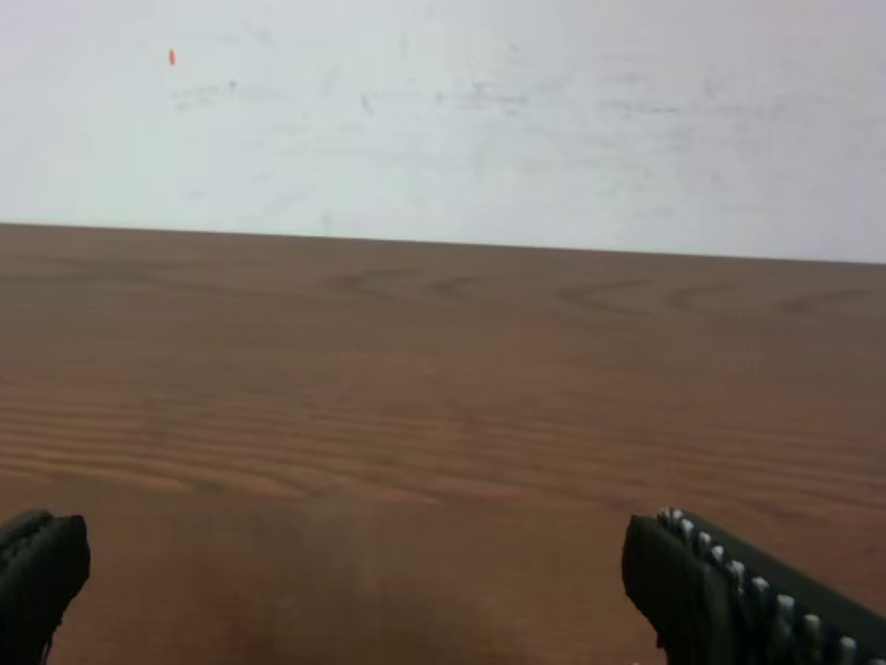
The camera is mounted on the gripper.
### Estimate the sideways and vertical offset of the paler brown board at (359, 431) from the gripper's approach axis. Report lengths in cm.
left 0.1 cm / down 14.5 cm

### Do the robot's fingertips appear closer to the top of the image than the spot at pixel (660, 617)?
yes

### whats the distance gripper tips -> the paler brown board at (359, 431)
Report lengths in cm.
~27.6 cm

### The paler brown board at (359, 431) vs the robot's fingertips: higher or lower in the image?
higher

